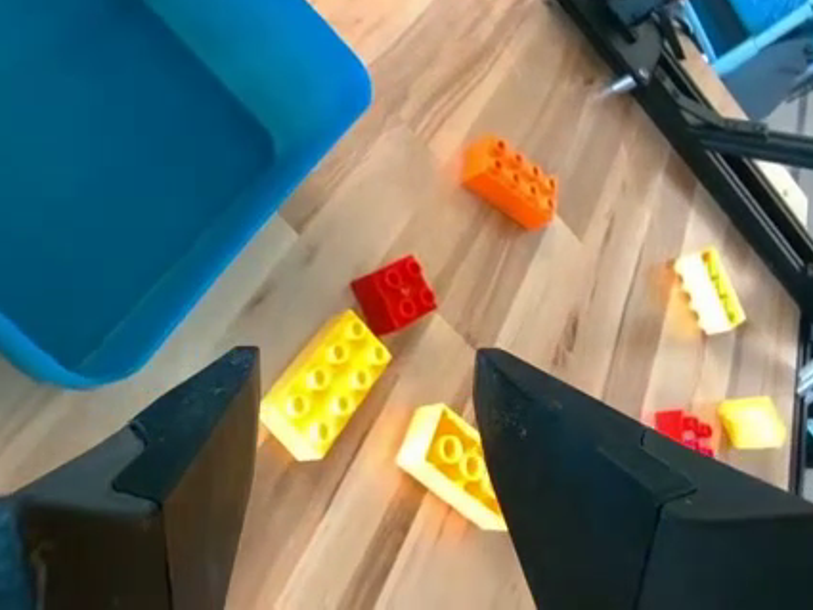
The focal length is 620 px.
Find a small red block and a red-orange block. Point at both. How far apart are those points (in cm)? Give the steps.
Small red block: pixel (396, 297), depth ≈ 31.2 cm
Red-orange block: pixel (511, 182), depth ≈ 38.5 cm
Difference in the image plane ≈ 10.5 cm
Depth difference = 38.5 - 31.2 = 7.3 cm
Straight-line distance = √(difference in the image plane² + depth difference²) = √(10.5² + 7.3²) = 12.8 cm
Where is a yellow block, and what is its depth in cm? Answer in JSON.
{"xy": [442, 448], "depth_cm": 29.7}
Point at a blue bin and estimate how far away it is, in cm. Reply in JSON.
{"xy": [52, 94], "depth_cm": 26.5}
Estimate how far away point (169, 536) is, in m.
0.061
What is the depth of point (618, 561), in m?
0.065
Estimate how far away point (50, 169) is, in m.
0.255
